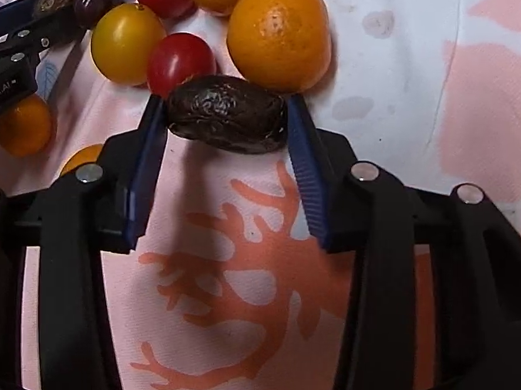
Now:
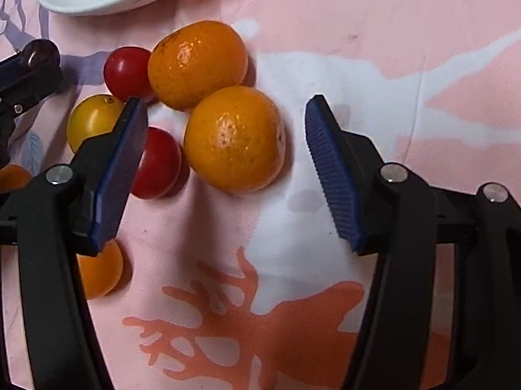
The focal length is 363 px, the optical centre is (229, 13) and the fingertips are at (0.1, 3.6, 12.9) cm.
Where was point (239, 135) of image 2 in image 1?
[291, 17]
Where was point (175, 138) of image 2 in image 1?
[211, 46]
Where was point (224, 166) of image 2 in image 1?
[273, 51]
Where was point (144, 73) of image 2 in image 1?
out of view
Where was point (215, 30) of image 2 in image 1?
out of view
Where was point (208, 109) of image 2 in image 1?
out of view
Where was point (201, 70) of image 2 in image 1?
out of view
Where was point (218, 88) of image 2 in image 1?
out of view
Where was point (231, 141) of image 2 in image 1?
[283, 23]
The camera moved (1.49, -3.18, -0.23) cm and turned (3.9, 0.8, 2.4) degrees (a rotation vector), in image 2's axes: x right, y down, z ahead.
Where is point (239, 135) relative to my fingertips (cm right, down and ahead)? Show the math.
Same point in image 1: (291, 17)
Lens distortion: small
With the camera's turn undone = (291, 17) rotated by (-3.9, -0.8, -2.4) degrees = (287, 39)
Disparity in y = 39 - 135 = -96 px
Pixels from centre = 39 - 13 = 26 px
Depth = (focal length * move down - pixels from centre * move ahead) / disparity = (363 * (-3.18) - 26 * (-0.23)) / (-96) = (-1154.34 - (-5.98)) / (-96) = -1148.36 / (-96) = 12.0 cm
Right of the camera ≈ 0.3 cm
Down from the camera ≈ 4.2 cm
Offset = (right, down, depth) - fingertips = (0.3, 4.2, 12.0) - (0.1, 3.6, 12.9) = (0.2, 0.6, -0.9) cm
Would closing now pinch that exact spot? yes
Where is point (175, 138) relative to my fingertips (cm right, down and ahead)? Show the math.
Same point in image 1: (211, 46)
Lens distortion: too large to triangulate
Estimated depth ≈ 16.5 cm
Right of the camera ≈ -2.5 cm
Down from the camera ≈ 6.0 cm
Offset = (right, down, depth) - fingertips = (-2.5, 6.0, 16.5) - (0.1, 3.6, 12.9) = (-2.6, 2.4, 3.6) cm
Would closing now pinch that exact spot? no
